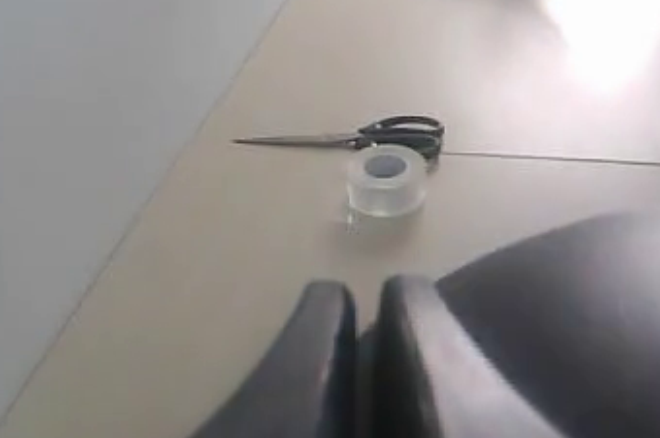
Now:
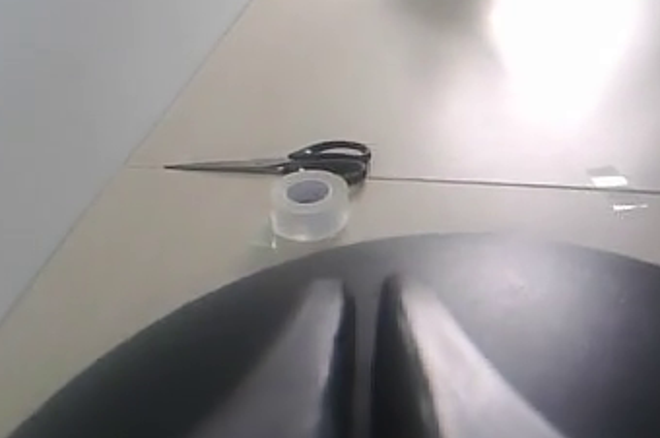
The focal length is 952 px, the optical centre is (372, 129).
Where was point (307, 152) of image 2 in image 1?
[378, 126]
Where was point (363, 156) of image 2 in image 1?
[436, 130]
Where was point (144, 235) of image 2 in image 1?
[218, 210]
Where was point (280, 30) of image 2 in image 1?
[337, 3]
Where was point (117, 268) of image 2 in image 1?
[194, 243]
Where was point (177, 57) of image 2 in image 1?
[239, 30]
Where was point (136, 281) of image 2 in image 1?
[215, 256]
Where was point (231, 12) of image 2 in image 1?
out of view
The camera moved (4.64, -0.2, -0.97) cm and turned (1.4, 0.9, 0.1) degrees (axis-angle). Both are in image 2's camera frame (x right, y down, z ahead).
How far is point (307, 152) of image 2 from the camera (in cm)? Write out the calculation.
Same point in image 1: (378, 126)
Lens distortion: small
Corrected for the turn = (378, 126) rotated by (-1.4, -0.9, -0.1) degrees = (363, 149)
Disparity in x = 363 − 307 = 56 px
Pixels from centre = 363 − 372 = -9 px
Depth = (focal length × move right − pixels from centre × move ahead) / disparity = (952 × 4.64 − (-9) × (-0.97)) / 56 = (4417.28 − 8.73) / 56 = 4408.55 / 56 = 78.7 cm
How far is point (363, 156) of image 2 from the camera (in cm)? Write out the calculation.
Same point in image 1: (436, 130)
Lens distortion: small
Corrected for the turn = (436, 130) rotated by (-1.4, -0.9, -0.1) degrees = (421, 153)
Disparity in x = 421 − 363 = 58 px
Pixels from centre = 421 − 372 = 49 px
Depth = (focal length × move right − pixels from centre × move ahead) / disparity = (952 × 4.64 − 49 × (-0.97)) / 58 = (4417.28 − (-47.53)) / 58 = 4464.81 / 58 = 77.0 cm
